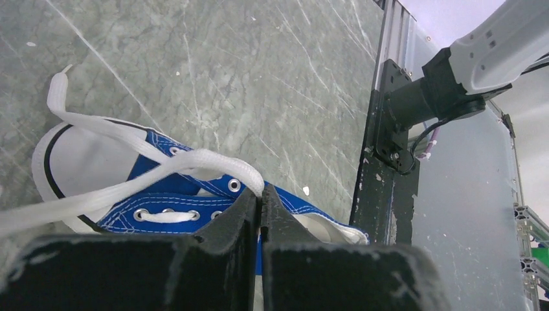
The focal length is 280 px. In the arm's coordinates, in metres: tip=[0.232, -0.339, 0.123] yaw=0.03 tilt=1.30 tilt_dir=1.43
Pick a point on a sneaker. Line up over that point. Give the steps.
Sneaker: pixel (124, 181)
Going straight down, the gripper lands at: (217, 207)
Offset right in the picture: about -0.062 m
Offset up in the picture: about 0.011 m
Picture right, in the arm's axes = (cos(yaw), sin(yaw)) = (cos(0.03), sin(0.03)) = (1.000, 0.030)
Picture up, in the arm's axes = (-sin(yaw), cos(yaw)) = (-0.030, 1.000)
Move = offset right * picture right + offset up * picture up = -0.062 * (1.000, 0.030) + 0.011 * (-0.030, 1.000) = (-0.062, 0.009) m
Goal = tip + move = (0.232, -0.339) + (-0.062, 0.009) = (0.170, -0.330) m
Distance to move = sqrt((-0.062)^2 + 0.009^2) = 0.063 m
Lined up already (within 0.02 m)? 0.063 >= 0.02, so no
